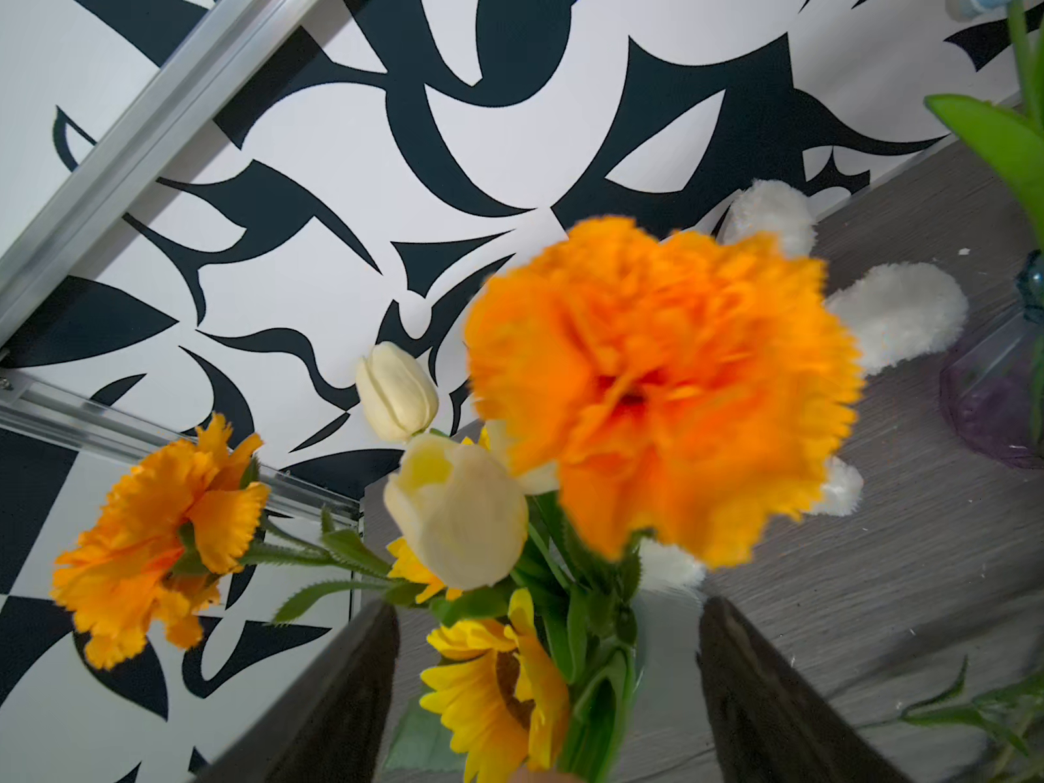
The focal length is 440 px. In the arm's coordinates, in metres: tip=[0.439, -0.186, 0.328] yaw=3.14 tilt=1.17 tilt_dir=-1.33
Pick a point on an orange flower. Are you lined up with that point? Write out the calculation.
Orange flower: at (661, 386)
Going straight down, the gripper lands at: (753, 690)
Error right in the image ≈ 0.039 m (as if seen from straight overhead; perspective puts the point's pixel left of the landing spot)
Error up in the image ≈ 0.034 m
Image right, in the arm's axes = (cos(yaw), sin(yaw)) = (cos(3.14), sin(3.14)) = (-1.000, 0.002)
Image up, in the arm's axes = (-sin(yaw), cos(yaw)) = (-0.002, -1.000)
Move = error right · image right + error up · image up = 0.039 · (-1.000, 0.002) + 0.034 · (-0.002, -1.000) = (-0.039, -0.034) m
Target = tip + move = (0.439, -0.186) + (-0.039, -0.034) = (0.400, -0.220) m
Distance to move = √((-0.039)² + (-0.034)²) = 0.052 m
Lined up (within 0.02 m)? 0.052 ≥ 0.02, so no
